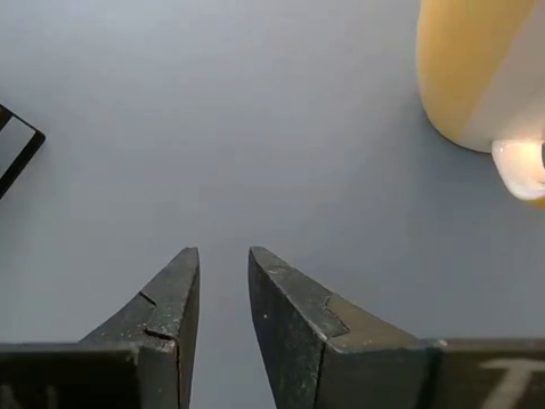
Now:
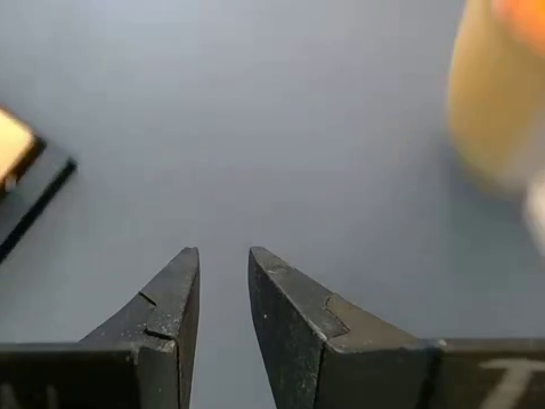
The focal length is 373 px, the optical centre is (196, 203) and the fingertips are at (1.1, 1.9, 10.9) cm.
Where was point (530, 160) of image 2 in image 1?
[495, 119]
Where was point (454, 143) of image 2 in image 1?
[422, 108]
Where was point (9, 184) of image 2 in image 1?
out of view
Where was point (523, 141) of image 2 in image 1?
[489, 98]
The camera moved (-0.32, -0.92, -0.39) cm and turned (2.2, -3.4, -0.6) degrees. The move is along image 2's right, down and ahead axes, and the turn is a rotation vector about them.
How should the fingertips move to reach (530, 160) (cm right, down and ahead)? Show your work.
Same point in image 1: (495, 119)
Lens distortion: small
With the camera's turn undone = (495, 119) rotated by (-2.2, 3.4, 0.6) degrees = (531, 133)
Shift in y = 133 - 160 = -27 px
Pixels from centre = 133 - 203 = -70 px
Depth = (focal length * move down - pixels from centre * move ahead) / shift = (373 * (-0.92) - (-70) * (-0.39)) / (-27) = (-343.16 - 27.3) / (-27) = -370.46 / (-27) = 13.7 cm
Right of the camera ~ 12.5 cm
Down from the camera ~ -1.6 cm
From the fingertips = (right, down, depth) - fingertips = (12.5, -1.6, 13.7) - (1.1, 1.9, 10.9) = (11.4, -3.5, 2.8) cm
Between the fingers? no
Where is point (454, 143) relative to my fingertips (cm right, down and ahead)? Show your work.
Same point in image 1: (422, 108)
Lens distortion: small
With the camera's turn undone = (422, 108) rotated by (-2.2, 3.4, 0.6) degrees = (452, 122)
Shift in y = 122 - 143 = -21 px
Pixels from centre = 122 - 203 = -81 px
Depth = (focal length * move down - pixels from centre * move ahead) / shift = (373 * (-0.92) - (-81) * (-0.39)) / (-21) = (-343.16 - 31.59) / (-21) = -374.75 / (-21) = 17.8 cm
Right of the camera ~ 12.5 cm
Down from the camera ~ -2.9 cm
From the fingertips = (right, down, depth) - fingertips = (12.5, -2.9, 17.8) - (1.1, 1.9, 10.9) = (11.4, -4.8, 6.9) cm
Between the fingers? no
